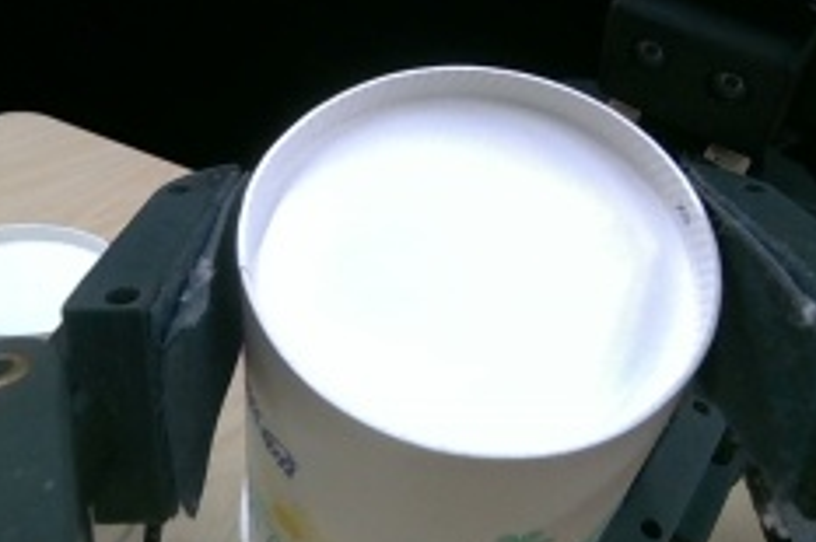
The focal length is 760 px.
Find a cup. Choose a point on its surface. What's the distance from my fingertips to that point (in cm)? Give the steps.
Where the fingertips would meet: at (450, 222), depth ≈ 11.4 cm
Cup: at (474, 239), depth ≈ 8.6 cm
Ahead = object depth - fingertip depth = 8.6 - 11.4 = -2.8 cm
Right of the fingertips ≈ 0.0 cm
Down from the fingertips ≈ 0.0 cm
Straight-line distance = √(ahead² + right² + down²) = √((-2.8)² + 0.0² + 0.0²) = 2.8 cm
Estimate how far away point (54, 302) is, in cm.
18.9
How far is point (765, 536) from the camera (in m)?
0.362
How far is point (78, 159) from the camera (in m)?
0.574
